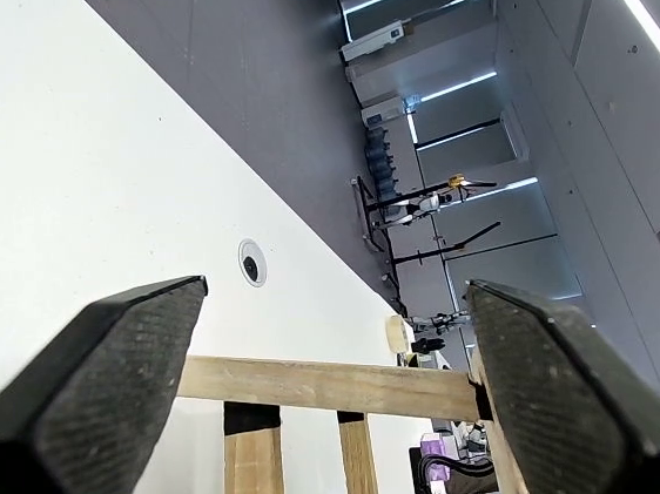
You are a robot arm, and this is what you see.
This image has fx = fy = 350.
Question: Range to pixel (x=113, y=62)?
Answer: Approximately 12.1 inches.

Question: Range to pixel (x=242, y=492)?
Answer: Approximately 6.2 inches.

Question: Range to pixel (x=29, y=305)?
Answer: Approximately 7.8 inches.

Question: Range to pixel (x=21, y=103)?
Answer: Approximately 9.0 inches.

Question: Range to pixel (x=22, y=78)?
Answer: Approximately 9.2 inches.

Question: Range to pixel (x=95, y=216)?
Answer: Approximately 10.0 inches.

